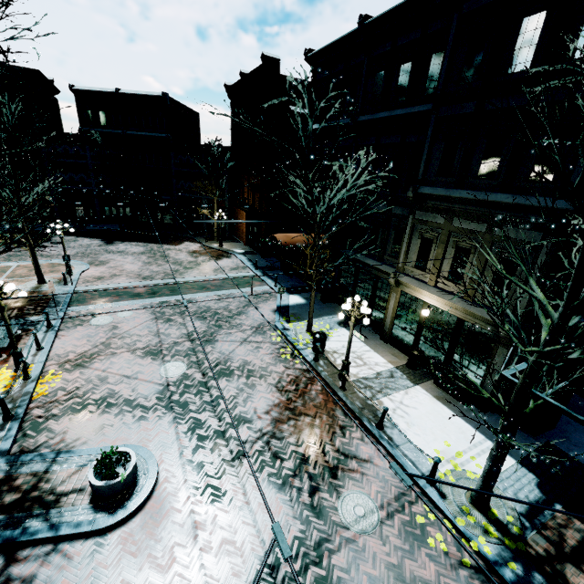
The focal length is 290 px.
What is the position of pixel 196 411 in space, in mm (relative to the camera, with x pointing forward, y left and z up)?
(9898, 3232, -4068)

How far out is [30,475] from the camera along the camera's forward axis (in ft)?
24.3

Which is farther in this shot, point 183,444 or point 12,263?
point 12,263

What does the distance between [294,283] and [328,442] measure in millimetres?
13701

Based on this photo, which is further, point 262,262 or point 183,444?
point 262,262

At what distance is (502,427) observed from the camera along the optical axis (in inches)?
267

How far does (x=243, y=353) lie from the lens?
1323 cm

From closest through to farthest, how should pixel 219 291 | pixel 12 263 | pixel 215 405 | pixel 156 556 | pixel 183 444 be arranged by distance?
1. pixel 156 556
2. pixel 183 444
3. pixel 215 405
4. pixel 219 291
5. pixel 12 263

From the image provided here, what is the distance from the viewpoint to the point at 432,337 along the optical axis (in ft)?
40.8

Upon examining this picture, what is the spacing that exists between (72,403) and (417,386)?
12610 millimetres

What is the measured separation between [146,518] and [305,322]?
10807mm

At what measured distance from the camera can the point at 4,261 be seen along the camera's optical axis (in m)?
21.8

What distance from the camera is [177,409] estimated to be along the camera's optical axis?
32.6 ft

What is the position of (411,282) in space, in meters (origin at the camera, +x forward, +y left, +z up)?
(12.69, -5.17, 0.42)

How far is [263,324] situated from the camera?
15883 mm

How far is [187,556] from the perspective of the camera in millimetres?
6242

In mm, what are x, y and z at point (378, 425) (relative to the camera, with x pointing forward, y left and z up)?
(9609, -2838, -4399)

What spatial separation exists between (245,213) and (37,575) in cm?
2788

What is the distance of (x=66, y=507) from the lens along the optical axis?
22.3 feet

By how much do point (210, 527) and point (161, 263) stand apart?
69.0 ft

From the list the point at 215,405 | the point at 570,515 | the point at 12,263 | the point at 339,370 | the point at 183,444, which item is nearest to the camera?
the point at 570,515

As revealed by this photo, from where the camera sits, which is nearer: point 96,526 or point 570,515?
point 570,515

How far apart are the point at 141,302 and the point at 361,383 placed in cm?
1322
